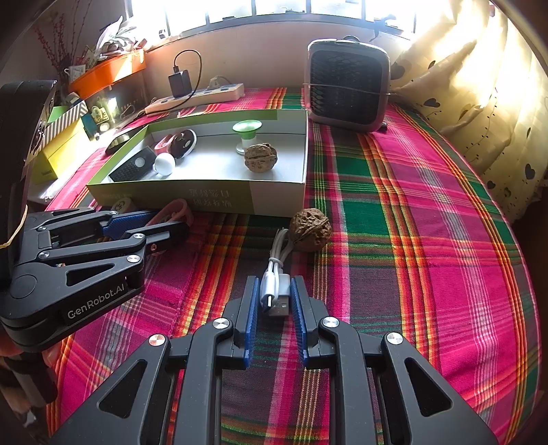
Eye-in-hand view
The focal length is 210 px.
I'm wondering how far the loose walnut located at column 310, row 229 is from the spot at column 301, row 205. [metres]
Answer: 0.028
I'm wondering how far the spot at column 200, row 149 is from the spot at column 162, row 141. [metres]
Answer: 0.062
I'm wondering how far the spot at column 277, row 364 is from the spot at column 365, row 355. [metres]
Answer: 0.055
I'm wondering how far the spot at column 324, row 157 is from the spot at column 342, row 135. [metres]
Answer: 0.068
